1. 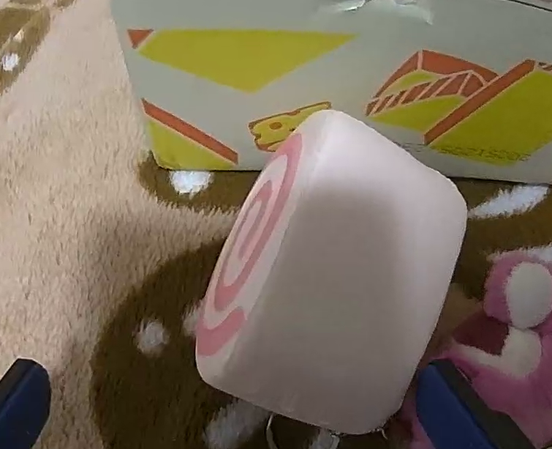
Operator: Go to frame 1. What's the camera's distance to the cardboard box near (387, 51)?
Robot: 11.7 cm
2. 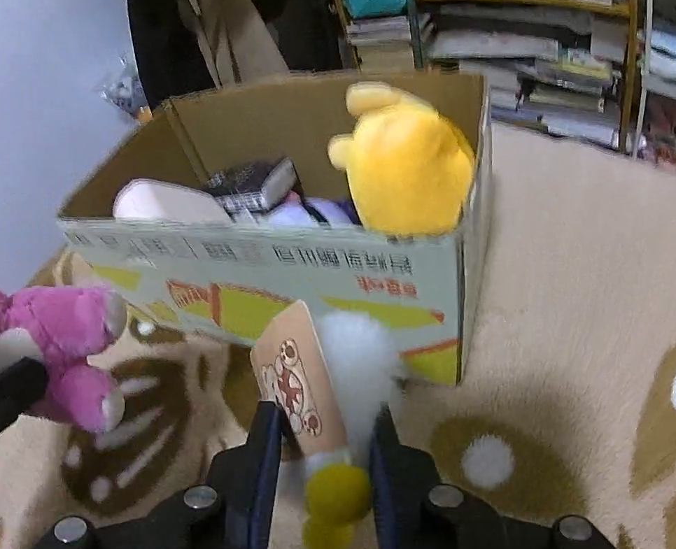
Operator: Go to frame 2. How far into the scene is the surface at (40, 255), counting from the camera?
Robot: 105.1 cm
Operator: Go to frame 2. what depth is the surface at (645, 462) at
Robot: 16.6 cm
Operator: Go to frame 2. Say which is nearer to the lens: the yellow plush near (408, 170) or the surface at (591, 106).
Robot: the yellow plush near (408, 170)
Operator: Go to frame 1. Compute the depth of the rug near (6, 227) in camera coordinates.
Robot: 16.0 cm
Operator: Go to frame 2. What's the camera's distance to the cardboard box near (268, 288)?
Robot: 20.2 cm
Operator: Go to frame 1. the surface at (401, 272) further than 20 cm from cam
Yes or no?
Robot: no
